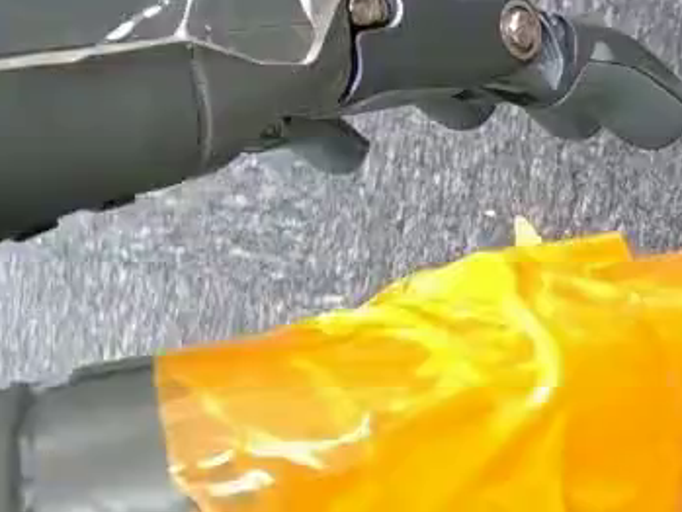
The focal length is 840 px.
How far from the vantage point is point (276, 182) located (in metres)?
0.883

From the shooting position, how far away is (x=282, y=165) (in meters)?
0.881

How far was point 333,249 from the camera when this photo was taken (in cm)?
82.9

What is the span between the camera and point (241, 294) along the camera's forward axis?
88.3cm

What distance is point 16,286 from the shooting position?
3.497 feet

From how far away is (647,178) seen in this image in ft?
2.158

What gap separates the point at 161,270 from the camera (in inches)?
37.32

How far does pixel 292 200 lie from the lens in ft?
2.843
